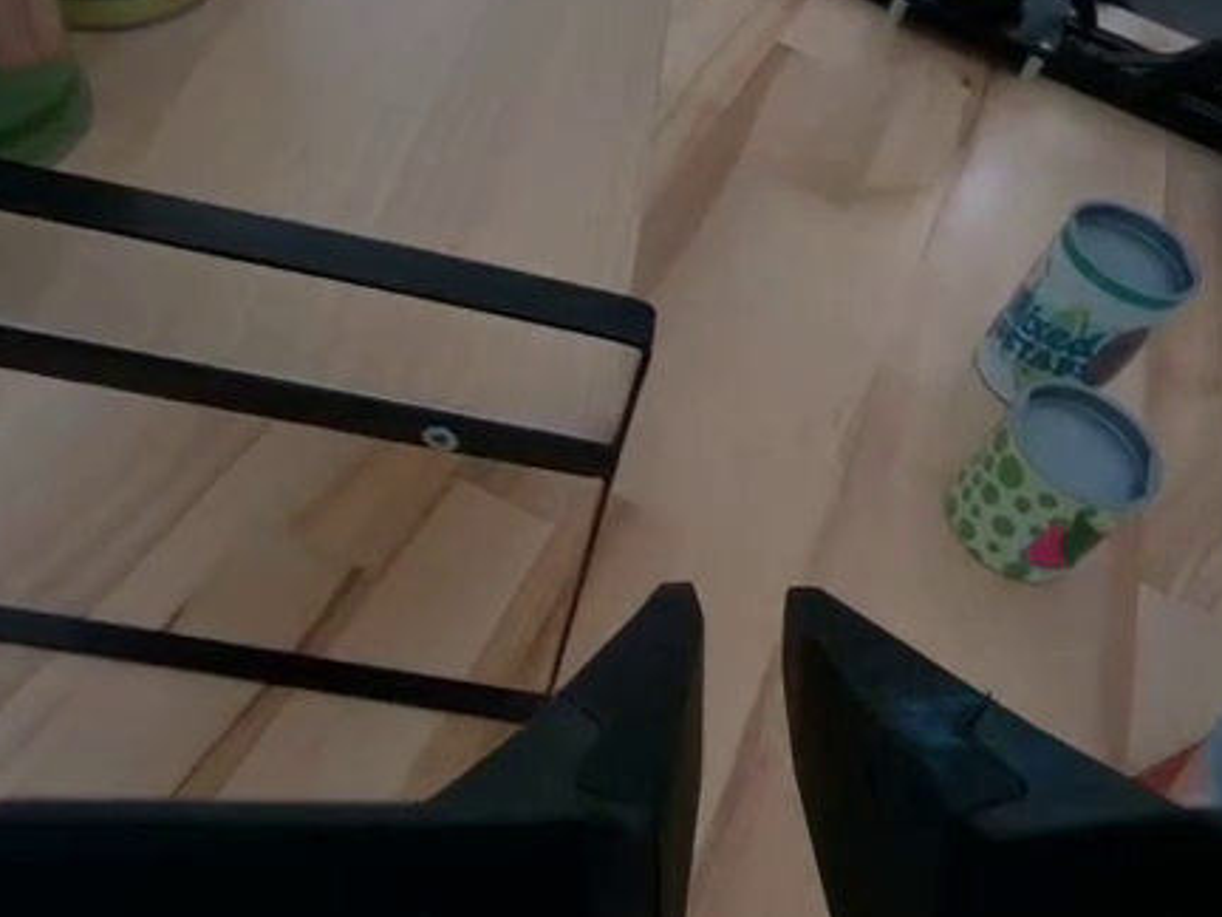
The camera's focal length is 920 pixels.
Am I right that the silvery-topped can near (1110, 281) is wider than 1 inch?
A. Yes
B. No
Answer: A
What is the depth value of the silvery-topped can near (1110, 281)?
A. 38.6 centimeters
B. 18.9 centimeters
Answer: A
